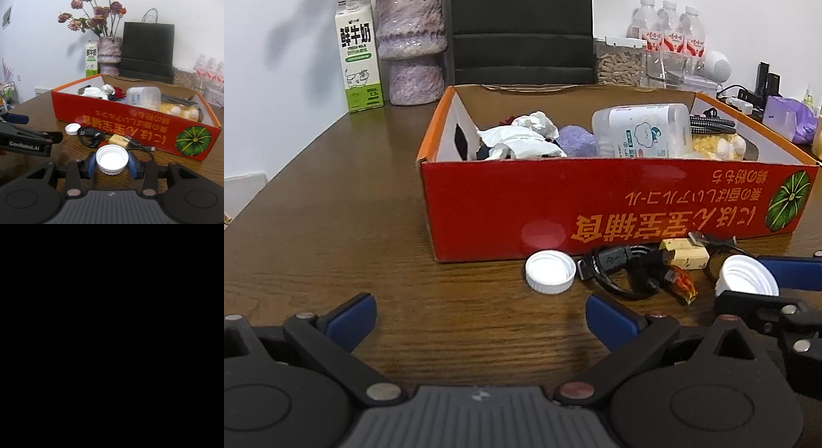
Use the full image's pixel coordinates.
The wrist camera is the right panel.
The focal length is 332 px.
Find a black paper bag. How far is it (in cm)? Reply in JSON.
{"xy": [522, 7], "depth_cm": 50.6}
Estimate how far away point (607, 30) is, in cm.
61.5
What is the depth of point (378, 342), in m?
0.17
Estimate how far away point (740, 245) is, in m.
0.20
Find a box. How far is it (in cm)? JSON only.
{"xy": [617, 205], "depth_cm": 18.8}
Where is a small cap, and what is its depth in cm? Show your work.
Pixel: (550, 272)
Edges: (524, 272), (576, 272)
Apparent size = 576 - 524 = 52 px
Physical size: about 3.1 cm
Depth = focal length * physical size / apparent size = 332 * 3.1 / 52 = 19.8 cm
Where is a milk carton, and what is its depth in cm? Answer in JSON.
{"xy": [358, 59], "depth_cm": 56.4}
